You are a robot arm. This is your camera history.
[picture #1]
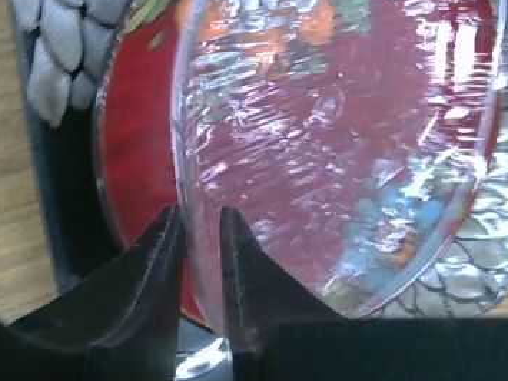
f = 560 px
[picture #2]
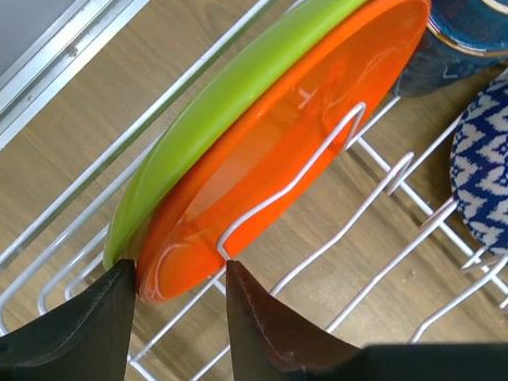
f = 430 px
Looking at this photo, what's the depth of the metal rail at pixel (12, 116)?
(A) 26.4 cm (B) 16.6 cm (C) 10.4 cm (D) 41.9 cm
A
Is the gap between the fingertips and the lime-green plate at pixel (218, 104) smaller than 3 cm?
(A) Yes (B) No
B
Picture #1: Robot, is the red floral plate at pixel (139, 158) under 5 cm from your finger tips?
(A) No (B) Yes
B
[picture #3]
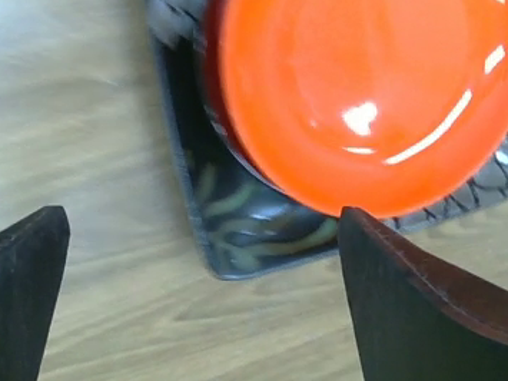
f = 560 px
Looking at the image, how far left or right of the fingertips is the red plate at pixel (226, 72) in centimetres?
0.7 cm to the right.
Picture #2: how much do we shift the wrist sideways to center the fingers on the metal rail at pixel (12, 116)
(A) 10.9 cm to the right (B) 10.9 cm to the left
B
